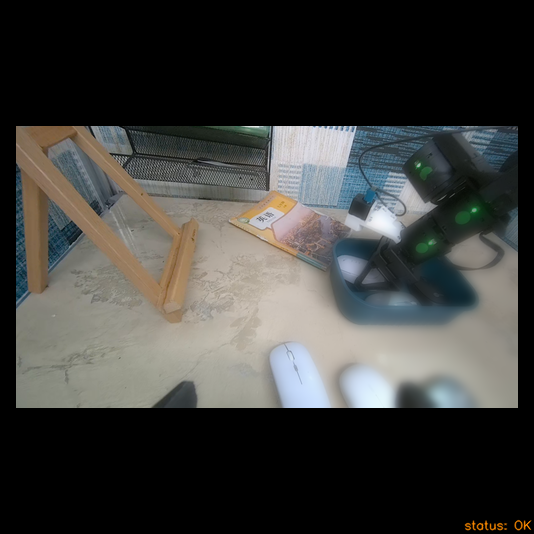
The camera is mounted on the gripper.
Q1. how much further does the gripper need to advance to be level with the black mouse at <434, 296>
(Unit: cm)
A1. 26.0 cm.

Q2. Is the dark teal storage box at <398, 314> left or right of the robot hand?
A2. Right.

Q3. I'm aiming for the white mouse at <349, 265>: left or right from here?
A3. Right.

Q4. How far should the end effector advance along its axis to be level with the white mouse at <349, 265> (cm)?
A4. 31.1 cm.

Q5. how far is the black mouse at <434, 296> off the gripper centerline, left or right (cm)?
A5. 24.8 cm to the right.

